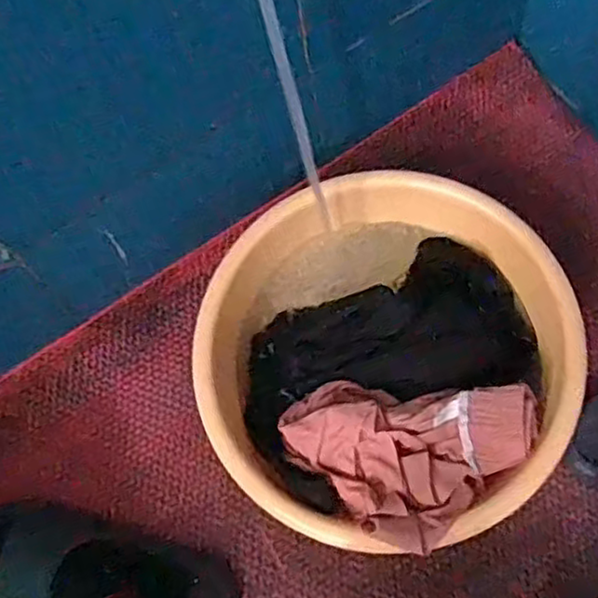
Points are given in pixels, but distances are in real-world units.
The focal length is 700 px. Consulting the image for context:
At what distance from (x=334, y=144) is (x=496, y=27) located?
24.0 centimetres

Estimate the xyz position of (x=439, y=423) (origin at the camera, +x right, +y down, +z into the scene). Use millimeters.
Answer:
(129, 114, 632)

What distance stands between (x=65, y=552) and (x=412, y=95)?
643 millimetres

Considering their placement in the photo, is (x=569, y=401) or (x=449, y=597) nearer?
(x=569, y=401)

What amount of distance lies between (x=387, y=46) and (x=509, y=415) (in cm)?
44.7

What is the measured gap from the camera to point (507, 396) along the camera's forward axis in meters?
0.63

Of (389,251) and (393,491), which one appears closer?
(393,491)

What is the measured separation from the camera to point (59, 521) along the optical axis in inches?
29.85

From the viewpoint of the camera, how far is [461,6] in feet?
2.60

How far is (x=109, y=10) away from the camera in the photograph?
1.993 feet

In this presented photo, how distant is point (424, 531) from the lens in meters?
0.61

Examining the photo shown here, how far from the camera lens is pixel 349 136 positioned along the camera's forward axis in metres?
0.83

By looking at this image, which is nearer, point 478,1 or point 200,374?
point 200,374

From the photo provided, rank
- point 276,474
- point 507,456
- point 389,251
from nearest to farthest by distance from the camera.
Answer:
point 507,456 → point 276,474 → point 389,251

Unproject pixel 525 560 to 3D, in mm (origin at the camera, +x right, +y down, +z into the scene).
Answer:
(234, 270, 710)

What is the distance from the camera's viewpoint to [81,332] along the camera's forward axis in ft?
2.65

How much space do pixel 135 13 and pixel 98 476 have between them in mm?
474

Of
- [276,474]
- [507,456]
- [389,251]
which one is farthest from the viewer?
[389,251]

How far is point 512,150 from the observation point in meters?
0.85

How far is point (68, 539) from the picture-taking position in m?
0.75

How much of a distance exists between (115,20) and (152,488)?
1.563 feet

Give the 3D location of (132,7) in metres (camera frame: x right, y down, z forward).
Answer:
(-0.143, -0.253, 0.612)

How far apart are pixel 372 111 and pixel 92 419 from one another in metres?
0.48
